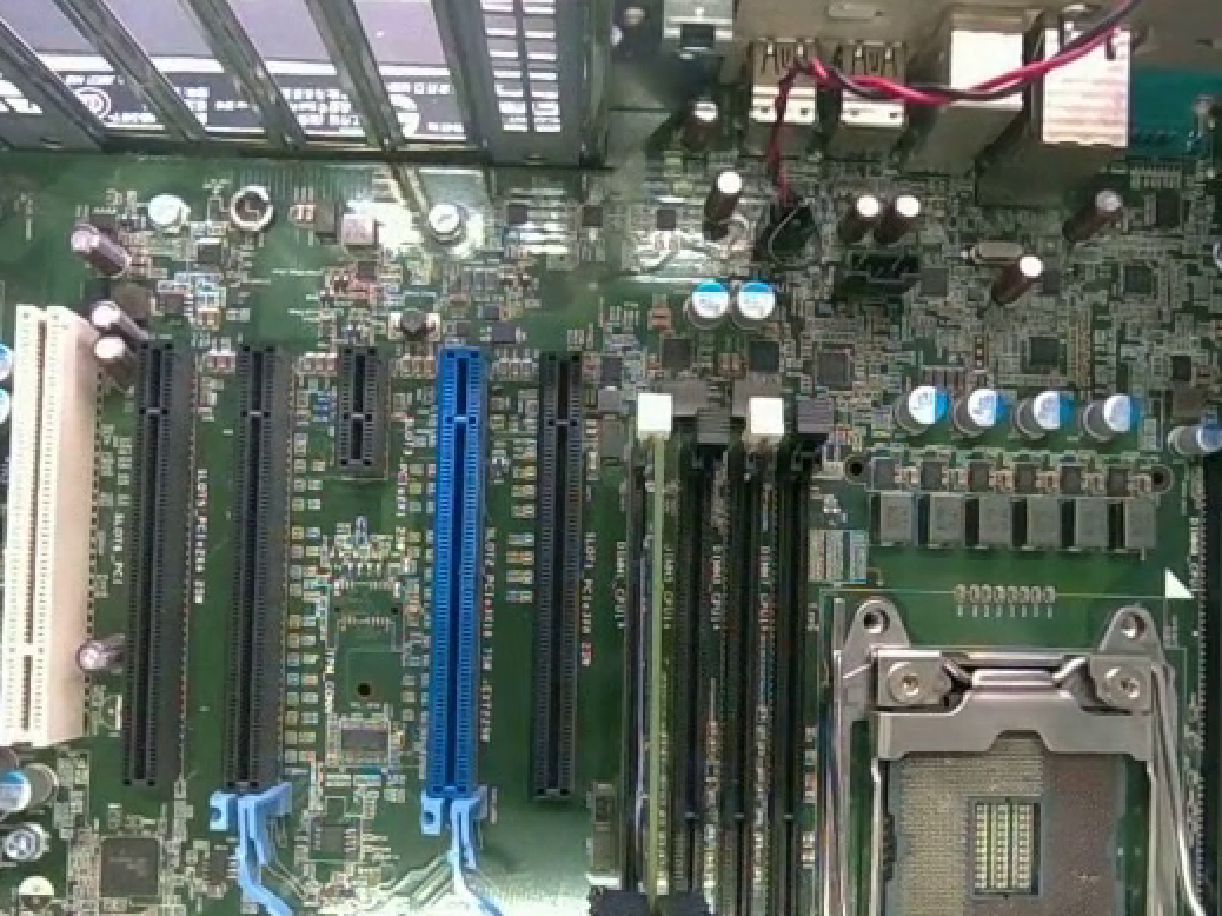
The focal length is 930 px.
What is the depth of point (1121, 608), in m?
0.200
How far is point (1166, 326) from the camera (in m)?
0.204
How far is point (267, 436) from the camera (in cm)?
18.8
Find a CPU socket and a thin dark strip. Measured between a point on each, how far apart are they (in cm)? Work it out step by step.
CPU socket: at (1018, 837), depth ≈ 19.7 cm
Thin dark strip: at (655, 660), depth ≈ 19.1 cm
Offset in the image plane ≈ 8.7 cm
Depth offset = 19.7 - 19.1 = 0.6 cm
Straight-line distance = √(offset in the image plane² + depth offset²) = √(8.7² + 0.6²) = 8.7 cm
